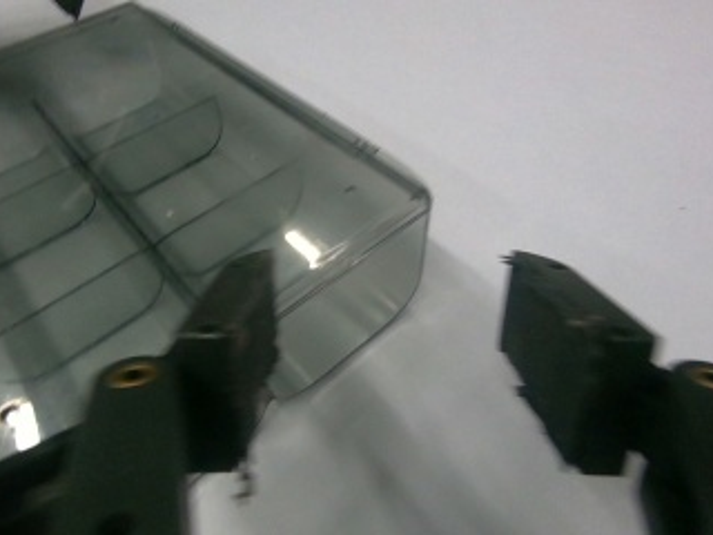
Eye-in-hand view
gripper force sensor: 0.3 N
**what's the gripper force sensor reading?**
0.3 N

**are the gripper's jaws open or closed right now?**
the jaws are open, with a wide gap between them.

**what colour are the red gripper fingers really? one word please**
black

**At what distance from the camera does the box located at x=116, y=188 appear in cm?**
20.5

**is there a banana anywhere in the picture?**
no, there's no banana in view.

